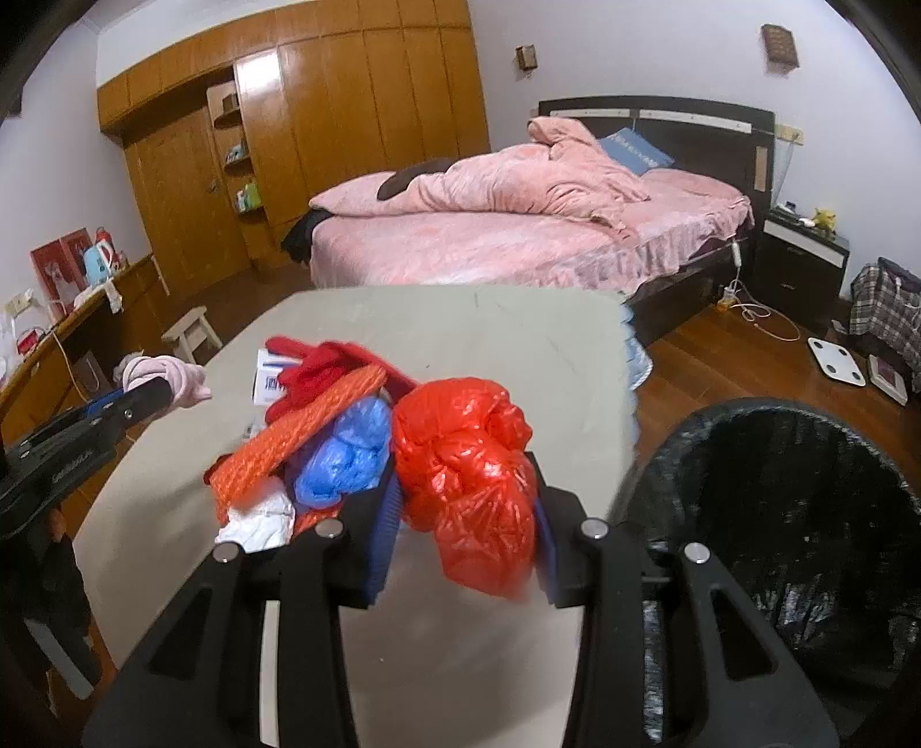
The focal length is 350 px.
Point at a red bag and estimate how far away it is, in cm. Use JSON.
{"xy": [468, 479], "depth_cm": 9.3}
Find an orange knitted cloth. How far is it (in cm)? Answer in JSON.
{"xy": [235, 481], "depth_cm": 16.0}
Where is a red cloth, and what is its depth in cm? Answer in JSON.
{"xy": [327, 362], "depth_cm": 23.3}
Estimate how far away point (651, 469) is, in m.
0.199
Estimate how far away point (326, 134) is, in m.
2.359
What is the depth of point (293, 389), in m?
0.214
